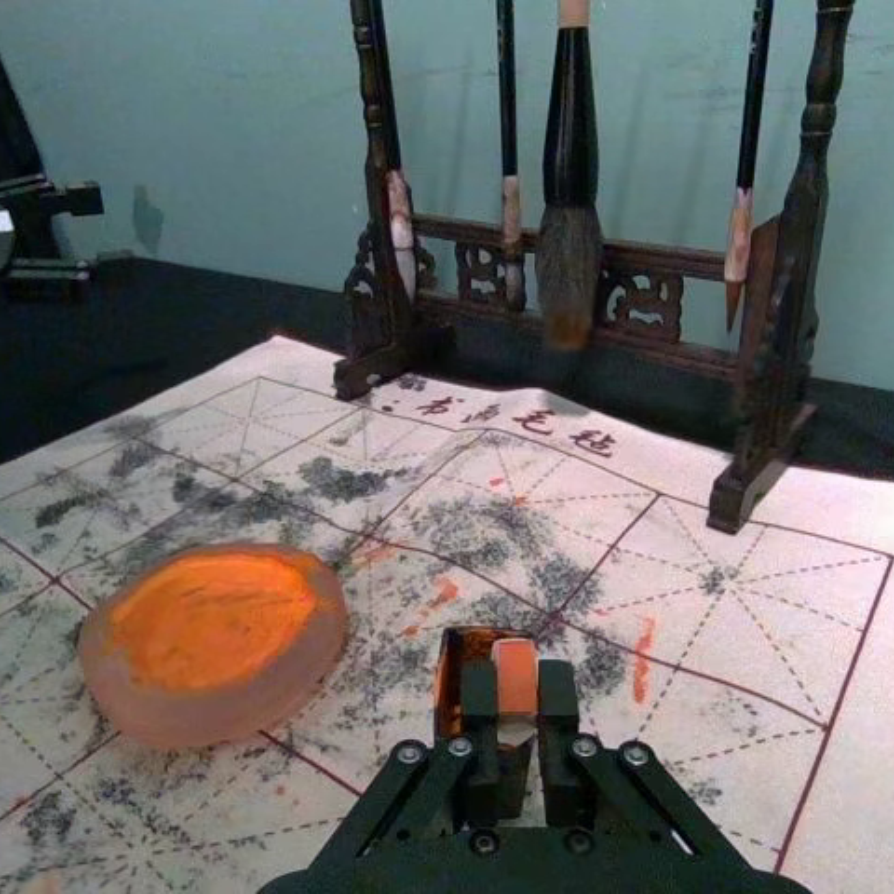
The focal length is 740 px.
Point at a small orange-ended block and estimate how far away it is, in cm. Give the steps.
Pixel: (513, 673)
Opposite edges: (514, 637), (514, 721)
Apparent size = 721 − 637 = 84 px
Real size ≈ 1.7 cm
Distance = focal length × real size / apparent size = 740 × 1.7 / 84 = 15.0 cm
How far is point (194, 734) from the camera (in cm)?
23.7
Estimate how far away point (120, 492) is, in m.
0.387
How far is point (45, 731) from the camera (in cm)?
25.3
